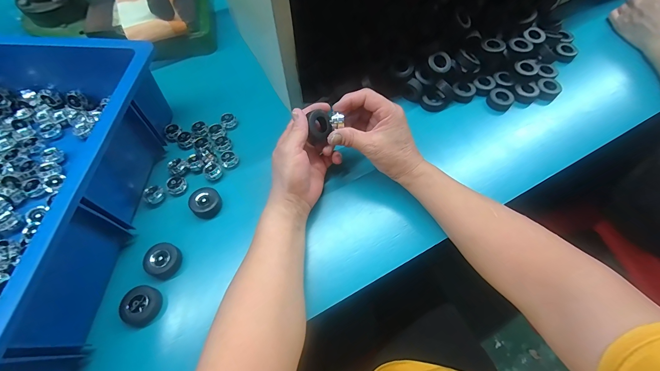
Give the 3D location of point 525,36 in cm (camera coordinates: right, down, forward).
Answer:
(33.4, -25.4, 48.8)

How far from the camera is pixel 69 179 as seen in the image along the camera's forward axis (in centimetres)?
26.8

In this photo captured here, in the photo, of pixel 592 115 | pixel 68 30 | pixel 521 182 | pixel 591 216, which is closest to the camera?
pixel 521 182

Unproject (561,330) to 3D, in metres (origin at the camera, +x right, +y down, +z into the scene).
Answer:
(0.219, 0.137, 0.270)

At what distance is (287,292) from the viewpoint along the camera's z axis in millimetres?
285

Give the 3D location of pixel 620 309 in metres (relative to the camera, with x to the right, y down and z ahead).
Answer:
(0.251, 0.107, 0.248)

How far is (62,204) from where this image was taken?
10.15 inches

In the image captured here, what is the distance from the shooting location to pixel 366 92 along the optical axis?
0.334m

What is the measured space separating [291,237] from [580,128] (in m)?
0.463

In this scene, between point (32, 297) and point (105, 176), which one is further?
point (105, 176)

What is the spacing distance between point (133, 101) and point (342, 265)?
315 mm

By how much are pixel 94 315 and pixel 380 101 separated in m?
0.389

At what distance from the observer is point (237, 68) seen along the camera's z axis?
0.516 m

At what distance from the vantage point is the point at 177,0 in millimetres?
521

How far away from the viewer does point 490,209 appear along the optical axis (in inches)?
12.18

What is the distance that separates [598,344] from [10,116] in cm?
77.5

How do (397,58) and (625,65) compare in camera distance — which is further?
(625,65)

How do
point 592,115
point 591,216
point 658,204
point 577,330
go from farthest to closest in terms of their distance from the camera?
point 591,216 > point 658,204 > point 592,115 > point 577,330

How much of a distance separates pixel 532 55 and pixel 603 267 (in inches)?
14.38

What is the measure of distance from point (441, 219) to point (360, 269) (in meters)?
0.111

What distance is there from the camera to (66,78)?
42.9 cm

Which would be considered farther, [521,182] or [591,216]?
[591,216]

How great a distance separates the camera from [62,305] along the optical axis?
0.266 meters
